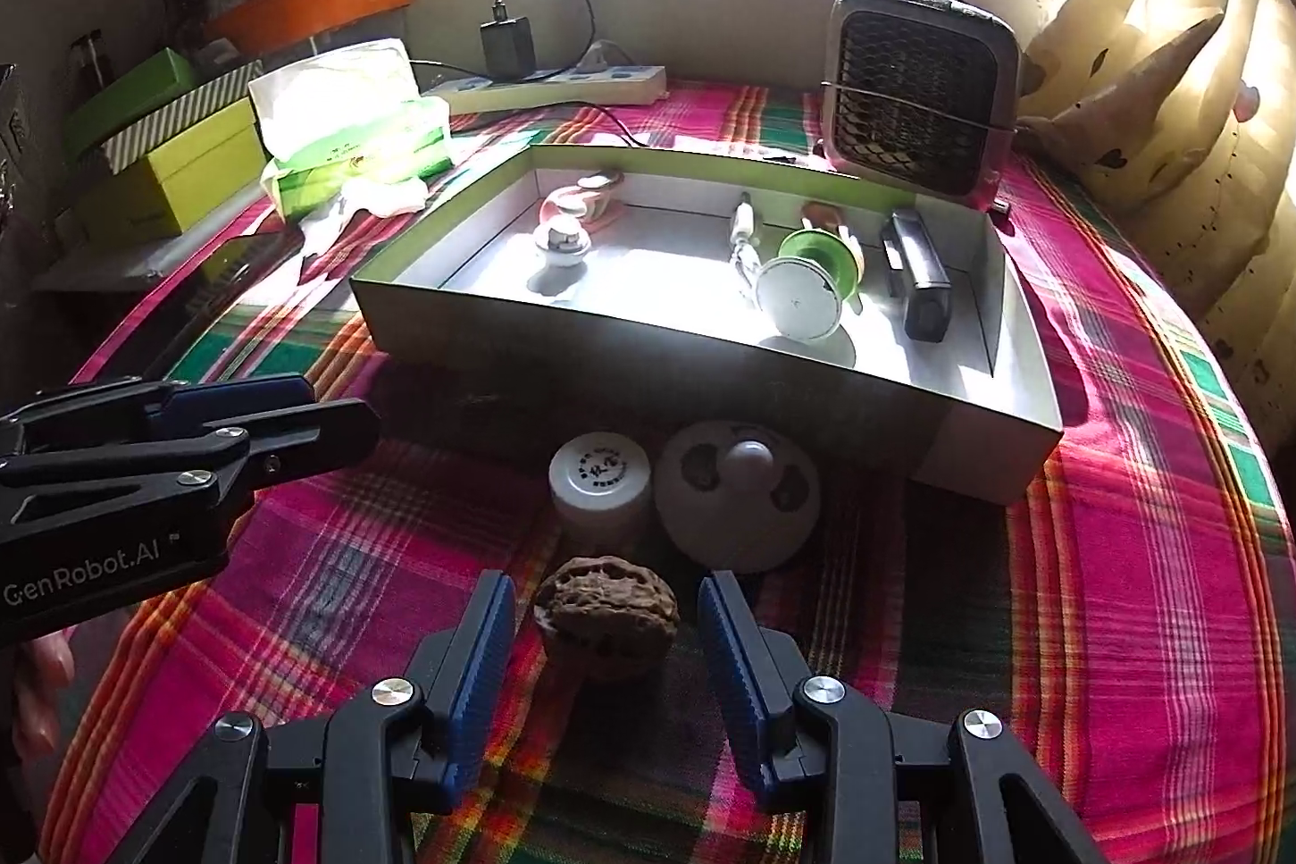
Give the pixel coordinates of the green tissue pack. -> 356,126
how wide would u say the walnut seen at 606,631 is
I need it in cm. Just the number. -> 3.1
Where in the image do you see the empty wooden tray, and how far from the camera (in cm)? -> Not in this picture.
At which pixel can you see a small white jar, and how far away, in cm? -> 599,488, 14.0 centimeters
